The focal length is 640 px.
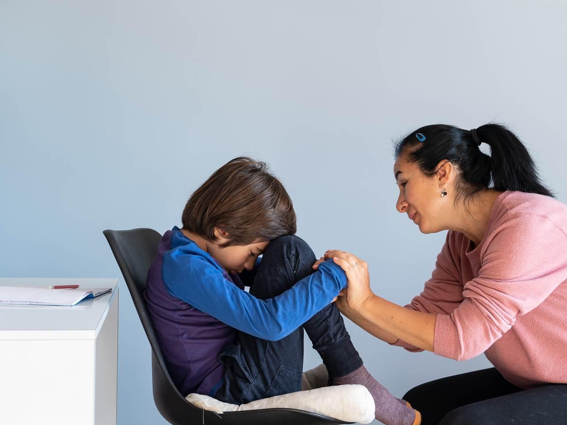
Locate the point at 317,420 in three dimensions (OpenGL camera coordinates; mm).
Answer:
(71, -424, -1316)

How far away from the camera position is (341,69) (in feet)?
8.28

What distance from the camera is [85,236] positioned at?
242 cm

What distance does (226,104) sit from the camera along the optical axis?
2.46 m

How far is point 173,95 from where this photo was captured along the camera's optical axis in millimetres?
2436

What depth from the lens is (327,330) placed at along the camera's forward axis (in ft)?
4.83

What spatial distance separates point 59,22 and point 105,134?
0.44m

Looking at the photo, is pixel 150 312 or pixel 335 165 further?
pixel 335 165

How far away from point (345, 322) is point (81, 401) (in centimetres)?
168

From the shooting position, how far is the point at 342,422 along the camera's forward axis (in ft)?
4.37

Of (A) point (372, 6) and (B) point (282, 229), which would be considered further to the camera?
(A) point (372, 6)

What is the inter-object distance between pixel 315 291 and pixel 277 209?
217 mm

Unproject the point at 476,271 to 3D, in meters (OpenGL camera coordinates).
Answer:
(0.48, -0.15, -1.60)

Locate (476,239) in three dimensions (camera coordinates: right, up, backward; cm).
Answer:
(48, -7, -161)

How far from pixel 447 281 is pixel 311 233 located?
858 millimetres

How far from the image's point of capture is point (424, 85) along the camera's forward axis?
256cm

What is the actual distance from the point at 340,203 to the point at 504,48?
3.02 ft

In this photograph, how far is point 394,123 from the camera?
100 inches

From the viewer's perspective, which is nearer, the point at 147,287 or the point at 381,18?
the point at 147,287

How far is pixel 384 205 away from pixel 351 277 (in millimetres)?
1162

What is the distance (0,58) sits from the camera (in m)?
2.35
